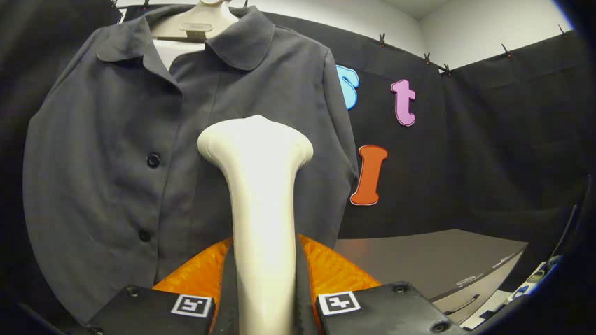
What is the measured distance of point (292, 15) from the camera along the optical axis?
1.487 m

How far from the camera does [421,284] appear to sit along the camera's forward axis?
29.0 cm

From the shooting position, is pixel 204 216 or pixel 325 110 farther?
pixel 325 110

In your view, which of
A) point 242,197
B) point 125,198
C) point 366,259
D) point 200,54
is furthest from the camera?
point 366,259

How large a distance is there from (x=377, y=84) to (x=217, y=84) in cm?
101.5

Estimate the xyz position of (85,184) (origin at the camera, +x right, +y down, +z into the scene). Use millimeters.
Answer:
(-247, 34, 183)

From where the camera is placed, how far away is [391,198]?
3.564 feet

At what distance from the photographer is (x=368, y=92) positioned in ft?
3.376

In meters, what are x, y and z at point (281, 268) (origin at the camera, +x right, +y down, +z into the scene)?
(-0.007, 0.059, 0.106)

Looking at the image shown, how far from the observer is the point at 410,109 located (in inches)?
43.52

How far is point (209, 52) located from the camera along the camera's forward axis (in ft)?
0.756

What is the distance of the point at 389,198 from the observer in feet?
3.557

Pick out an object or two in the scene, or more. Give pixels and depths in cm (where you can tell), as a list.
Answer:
- grey worktop (430, 264): 37.1 cm
- black cloth wall (514, 148)
- grey shirt (129, 163): 20.6 cm

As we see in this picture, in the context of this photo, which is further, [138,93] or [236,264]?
[138,93]

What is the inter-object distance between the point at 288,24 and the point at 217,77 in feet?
3.376

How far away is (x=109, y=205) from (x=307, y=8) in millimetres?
2120

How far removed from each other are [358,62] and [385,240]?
957 millimetres

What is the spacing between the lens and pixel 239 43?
23.6 centimetres
